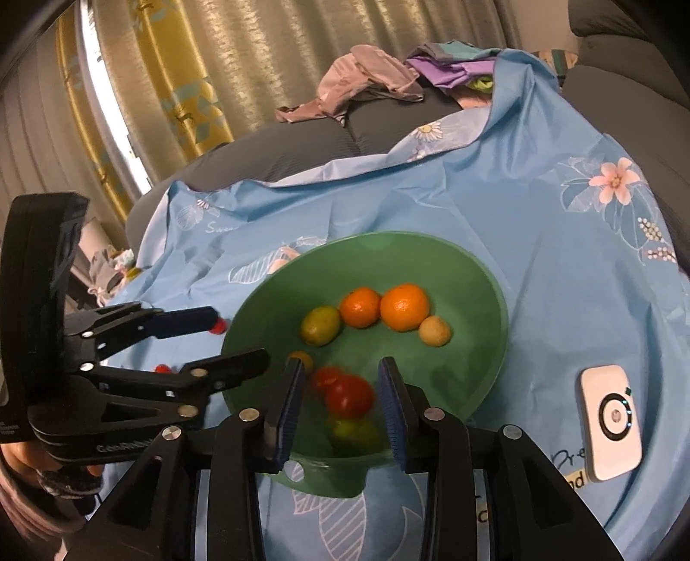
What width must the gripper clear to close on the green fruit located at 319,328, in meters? About 0.038 meters.
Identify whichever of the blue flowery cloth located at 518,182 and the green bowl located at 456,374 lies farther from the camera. Looks like the blue flowery cloth.
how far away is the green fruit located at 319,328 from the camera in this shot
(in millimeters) It's about 247 millimeters away.
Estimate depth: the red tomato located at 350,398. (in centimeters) 15.9 centimeters or so.
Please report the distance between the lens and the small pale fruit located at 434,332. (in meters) It's 0.212 meters away.
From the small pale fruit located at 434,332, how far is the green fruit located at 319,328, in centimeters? Roughly 10.5 centimeters in a straight line.
